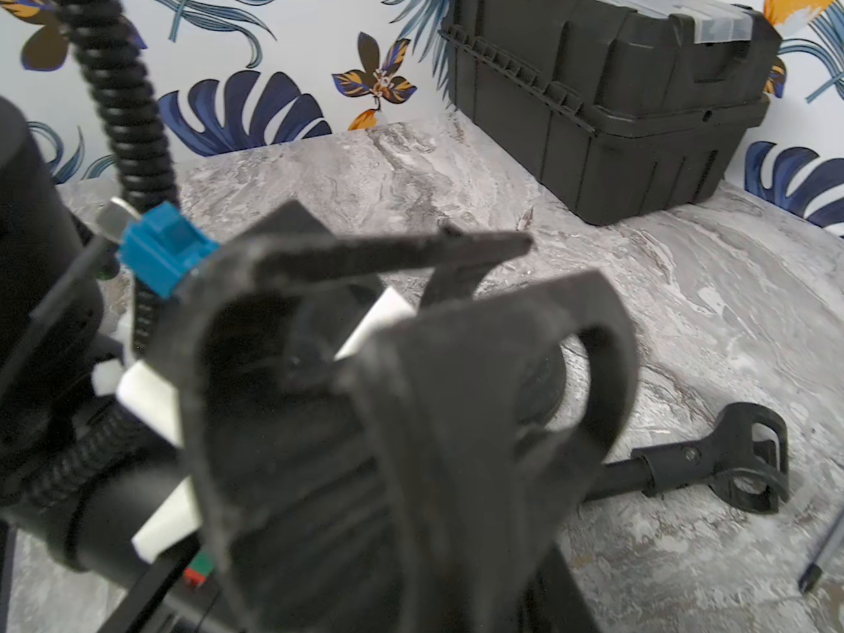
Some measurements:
- If an object sitting exactly at the photo's centre swapped places with the shaft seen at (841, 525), which way would that object move, left or right?
- Right.
- Which side of centre would the shaft appear on in a copy of this photo wrongly mirrored left-to-right twice, right or left?
- Right.
